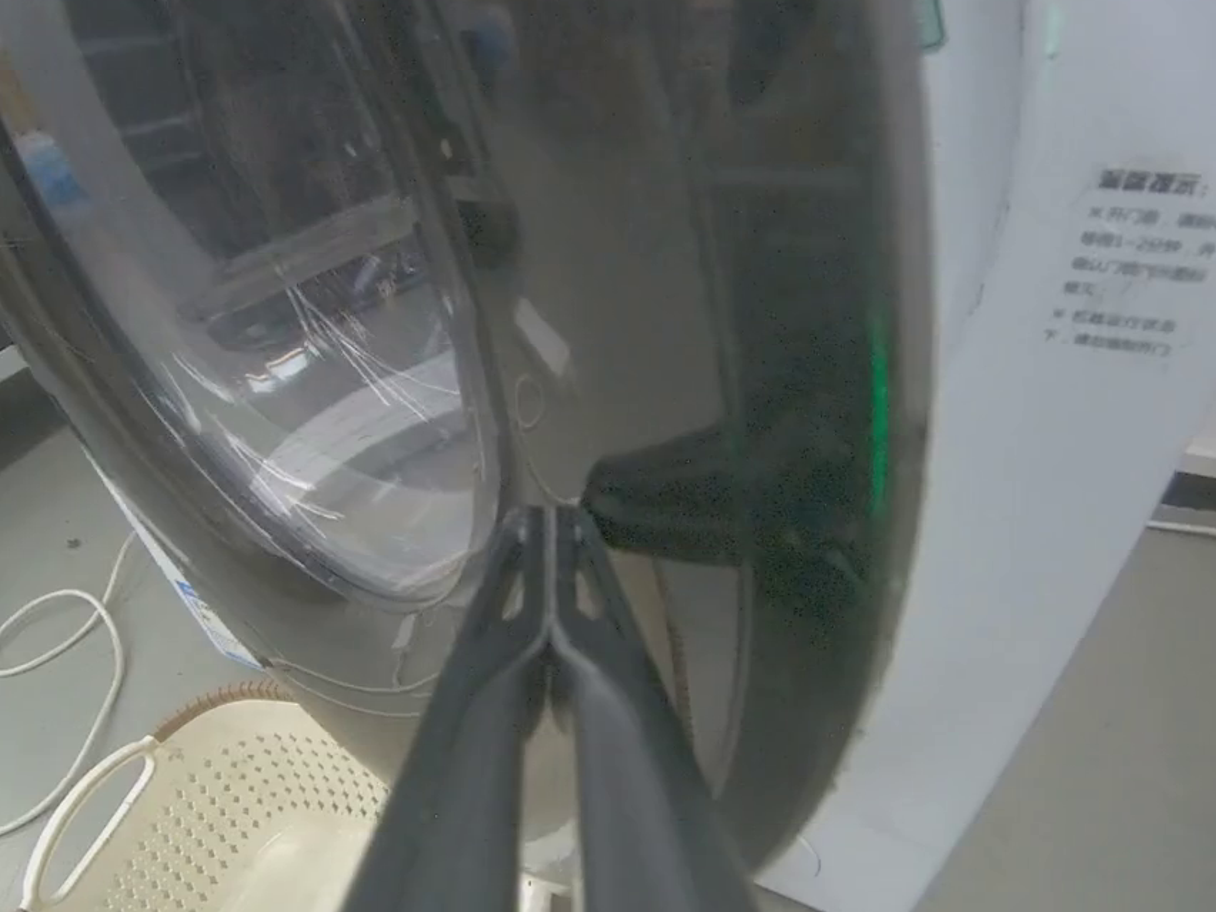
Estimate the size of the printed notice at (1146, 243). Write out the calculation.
True size ~ 4.6 cm
Opposite edges: (1115, 357), (1167, 171)
Size in pixels = sqrt((1167 - 1115)**2 + (357 - 171)**2) = 193 px
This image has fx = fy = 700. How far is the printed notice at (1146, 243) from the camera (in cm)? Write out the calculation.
Depth = focal length * true size / size in pixels = 700 * 4.6 / 193 = 16.7 cm
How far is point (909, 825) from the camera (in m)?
0.351
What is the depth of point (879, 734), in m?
0.317
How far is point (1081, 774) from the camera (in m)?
0.526
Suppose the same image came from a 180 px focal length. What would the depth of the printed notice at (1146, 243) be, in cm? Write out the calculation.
Depth = focal length * true size / size in pixels = 180 * 4.6 / 193 = 4.3 cm
